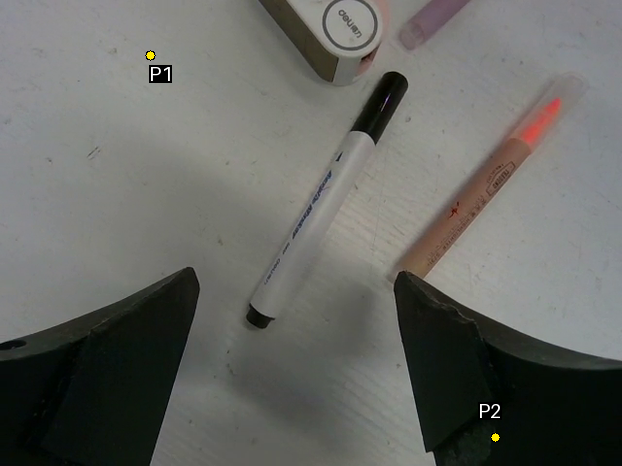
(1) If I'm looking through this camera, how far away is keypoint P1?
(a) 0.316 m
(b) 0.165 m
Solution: b
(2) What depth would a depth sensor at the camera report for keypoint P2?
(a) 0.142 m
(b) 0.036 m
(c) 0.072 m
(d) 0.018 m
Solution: c
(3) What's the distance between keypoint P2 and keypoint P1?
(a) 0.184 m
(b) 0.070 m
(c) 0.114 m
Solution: a
